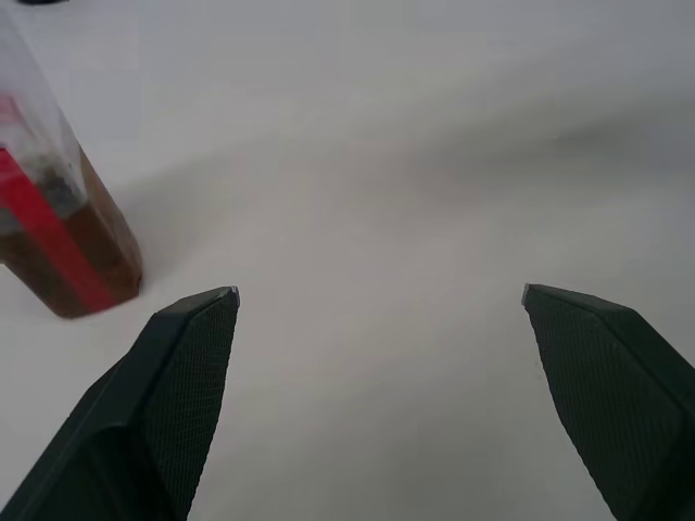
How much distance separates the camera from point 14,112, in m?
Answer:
Depth: 0.132 metres.
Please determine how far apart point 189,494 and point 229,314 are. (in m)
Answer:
Close to 0.039 metres.
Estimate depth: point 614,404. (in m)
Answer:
Roughly 0.070 metres from the viewpoint.
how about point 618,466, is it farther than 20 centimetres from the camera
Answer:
nope
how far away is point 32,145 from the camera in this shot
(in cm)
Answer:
14.1 centimetres or so.
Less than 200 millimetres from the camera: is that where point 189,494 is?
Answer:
yep
